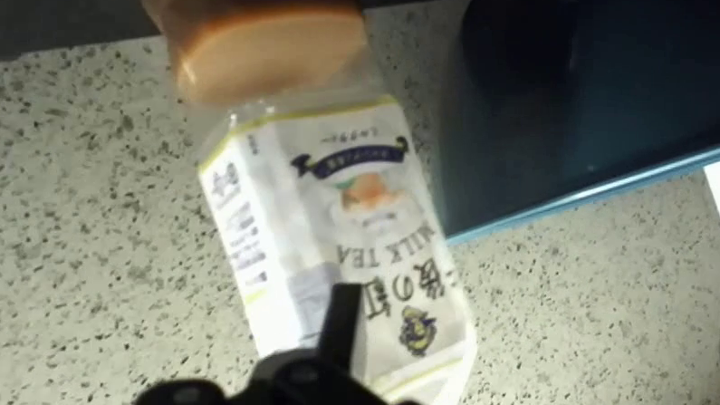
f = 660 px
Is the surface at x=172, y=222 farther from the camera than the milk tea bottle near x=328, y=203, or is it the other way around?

surface at x=172, y=222

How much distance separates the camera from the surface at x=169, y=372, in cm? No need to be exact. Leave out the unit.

34

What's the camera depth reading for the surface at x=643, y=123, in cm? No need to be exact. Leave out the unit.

18

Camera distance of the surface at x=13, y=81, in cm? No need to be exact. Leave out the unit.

35

